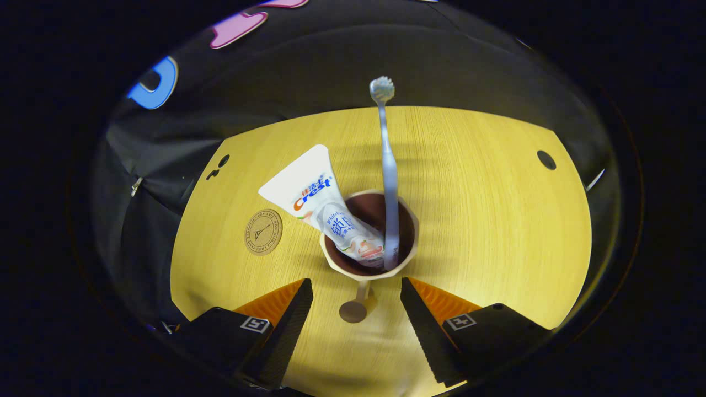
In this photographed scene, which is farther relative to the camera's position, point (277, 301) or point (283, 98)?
point (283, 98)

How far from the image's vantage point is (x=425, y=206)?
0.23 m

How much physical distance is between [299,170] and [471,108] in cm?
40.8

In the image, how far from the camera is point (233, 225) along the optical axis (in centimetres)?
31.5

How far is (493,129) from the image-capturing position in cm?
25.8

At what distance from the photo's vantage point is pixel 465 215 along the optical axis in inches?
8.32

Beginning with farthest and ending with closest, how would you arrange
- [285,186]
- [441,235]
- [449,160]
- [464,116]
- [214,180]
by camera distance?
[214,180]
[464,116]
[449,160]
[441,235]
[285,186]

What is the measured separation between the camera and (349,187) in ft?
0.93

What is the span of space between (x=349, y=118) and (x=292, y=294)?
400 mm

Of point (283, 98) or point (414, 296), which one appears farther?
point (283, 98)

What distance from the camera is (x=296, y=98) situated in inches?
13.05

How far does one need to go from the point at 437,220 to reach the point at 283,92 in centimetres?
42.1

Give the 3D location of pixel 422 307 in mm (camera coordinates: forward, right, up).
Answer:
(88, 43, -74)

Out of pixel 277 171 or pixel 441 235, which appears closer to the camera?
pixel 441 235

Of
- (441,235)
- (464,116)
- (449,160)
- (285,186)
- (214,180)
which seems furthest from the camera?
(214,180)

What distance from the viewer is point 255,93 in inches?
11.46

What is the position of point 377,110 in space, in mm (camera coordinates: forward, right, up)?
(368, 57, 253)

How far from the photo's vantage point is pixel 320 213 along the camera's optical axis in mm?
114

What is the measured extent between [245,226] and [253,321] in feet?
0.96

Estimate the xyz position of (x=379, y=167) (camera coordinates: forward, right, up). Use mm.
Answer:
(286, 43, 68)

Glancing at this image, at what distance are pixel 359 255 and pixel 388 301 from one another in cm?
10.0

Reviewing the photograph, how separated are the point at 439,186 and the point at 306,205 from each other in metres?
0.21

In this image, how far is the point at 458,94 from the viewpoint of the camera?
24.7cm
